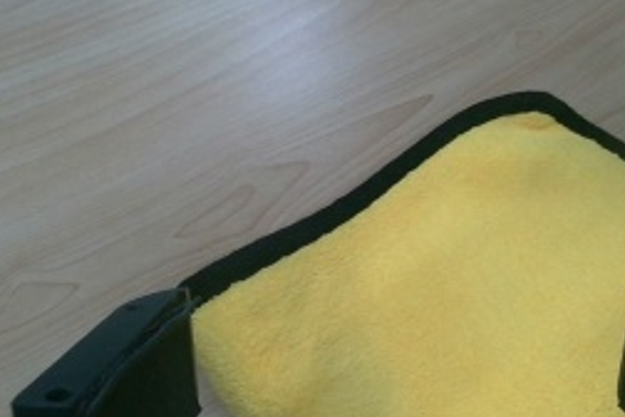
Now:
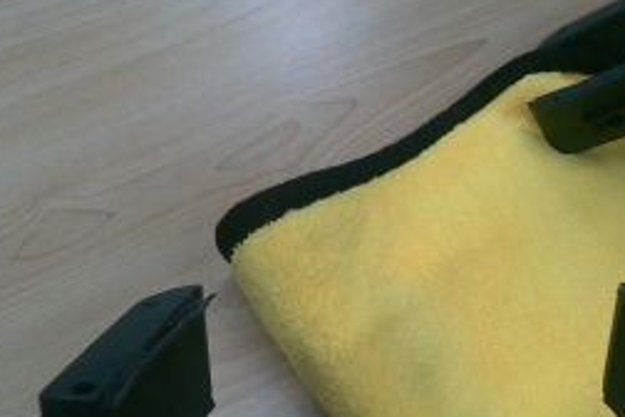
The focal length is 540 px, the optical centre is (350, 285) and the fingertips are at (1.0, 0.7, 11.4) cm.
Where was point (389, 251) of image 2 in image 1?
[334, 311]
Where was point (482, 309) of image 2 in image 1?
[421, 363]
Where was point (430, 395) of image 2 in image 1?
out of view
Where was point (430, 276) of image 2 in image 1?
[371, 335]
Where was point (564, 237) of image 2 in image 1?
[502, 288]
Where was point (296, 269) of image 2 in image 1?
[239, 340]
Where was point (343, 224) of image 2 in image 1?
[288, 289]
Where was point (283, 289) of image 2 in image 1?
[228, 359]
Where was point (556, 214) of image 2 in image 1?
[495, 268]
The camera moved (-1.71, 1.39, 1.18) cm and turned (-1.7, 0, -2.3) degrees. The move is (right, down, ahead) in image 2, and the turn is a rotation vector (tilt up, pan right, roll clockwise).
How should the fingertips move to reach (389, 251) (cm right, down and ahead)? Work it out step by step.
Same point in image 1: (334, 311)
Lens distortion: small
With the camera's turn undone = (334, 311) rotated by (1.7, 0, 2.3) degrees = (333, 294)
Shift in x = 333 − 389 = -56 px
Pixels from centre = 333 − 350 = -17 px
Depth = (focal length × move right − pixels from centre × move ahead) ÷ shift = (540 × (-1.71) − (-17) × 1.18) ÷ (-56) = (-923.4 − (-20.06)) ÷ (-56) = -903.34 ÷ (-56) = 16.1 cm
Right of the camera = (x − centre x) × depth ÷ focal length = (389 − 350) × 16.1 ÷ 540 = 1.2 cm
Down from the camera = (y − centre y) × depth ÷ focal length = (251 − 285) × 16.1 ÷ 540 = -1.0 cm
From the fingertips = (right, down, depth) − fingertips = (1.2, -1.0, 16.1) − (1.0, 0.7, 11.4) = (0.2, -1.7, 4.7) cm
Would the fingertips close on that exact spot? no
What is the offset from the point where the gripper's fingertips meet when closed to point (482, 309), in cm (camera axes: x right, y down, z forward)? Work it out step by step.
Same point in image 1: (421, 363)
Lens distortion: small
With the camera's turn undone = (421, 363) rotated by (1.7, 0, 2.3) degrees = (418, 349)
Shift in x = 418 − 482 = -64 px
Pixels from centre = 418 − 350 = 68 px
Depth = (focal length × move right − pixels from centre × move ahead) ÷ shift = (540 × (-1.71) − 68 × 1.18) ÷ (-64) = (-923.4 − 80.24) ÷ (-64) = -1003.64 ÷ (-64) = 15.7 cm
Right of the camera = (x − centre x) × depth ÷ focal length = (482 − 350) × 15.7 ÷ 540 = 3.8 cm
Down from the camera = (y − centre y) × depth ÷ focal length = (309 − 285) × 15.7 ÷ 540 = 0.7 cm
From the fingertips = (right, down, depth) − fingertips = (3.8, 0.7, 15.7) − (1.0, 0.7, 11.4) = (2.8, 0.0, 4.3) cm
Would the fingertips close on that exact spot? no
